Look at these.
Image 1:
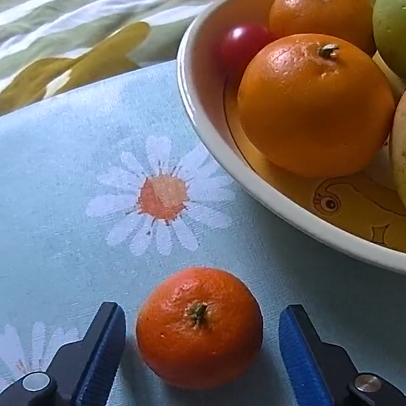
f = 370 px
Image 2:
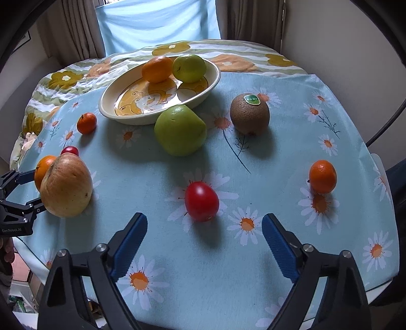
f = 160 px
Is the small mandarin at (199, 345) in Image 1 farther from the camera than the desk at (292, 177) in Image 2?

Nope

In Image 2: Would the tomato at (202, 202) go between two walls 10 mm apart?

Nope

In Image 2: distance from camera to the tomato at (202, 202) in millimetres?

122 mm

